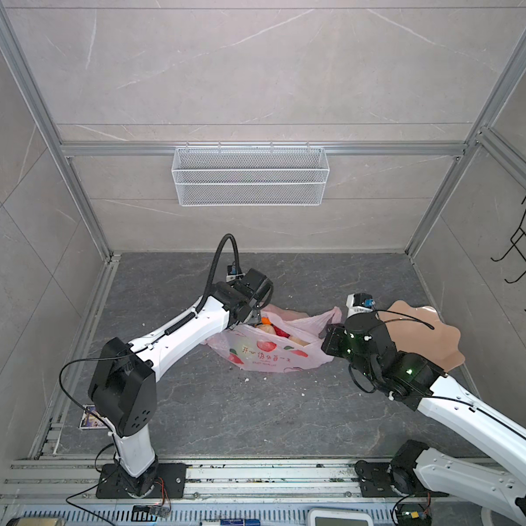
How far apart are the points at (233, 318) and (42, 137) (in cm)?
76.3
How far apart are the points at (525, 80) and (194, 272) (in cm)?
105.6
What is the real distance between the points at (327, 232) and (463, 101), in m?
0.535
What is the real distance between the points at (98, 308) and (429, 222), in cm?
119.4
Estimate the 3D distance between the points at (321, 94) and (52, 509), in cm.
119.4
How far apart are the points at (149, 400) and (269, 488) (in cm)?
44.9
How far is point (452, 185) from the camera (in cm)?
102.1
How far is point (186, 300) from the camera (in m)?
1.086
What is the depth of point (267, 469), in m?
0.772
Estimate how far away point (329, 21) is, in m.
0.720
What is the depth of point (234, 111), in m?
0.861
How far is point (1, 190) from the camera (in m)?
0.731
